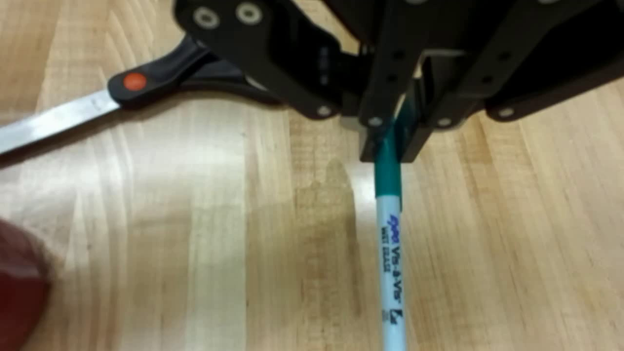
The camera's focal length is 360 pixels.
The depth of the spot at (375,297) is 19 centimeters.
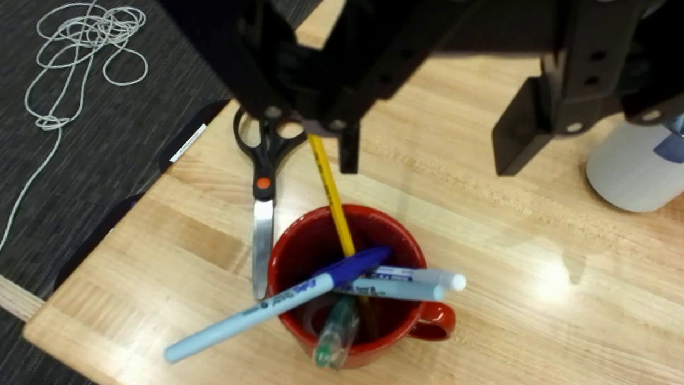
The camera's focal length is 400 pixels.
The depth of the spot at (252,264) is 32 centimeters.
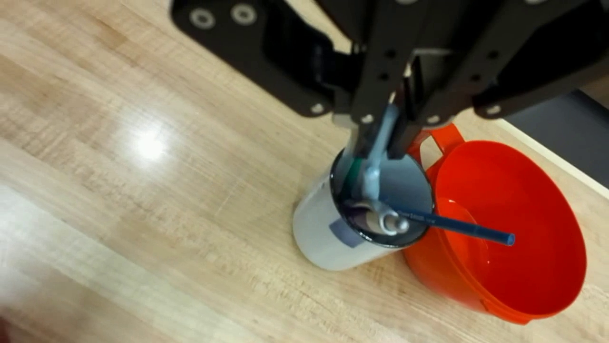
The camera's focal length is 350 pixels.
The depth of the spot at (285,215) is 30 centimeters.
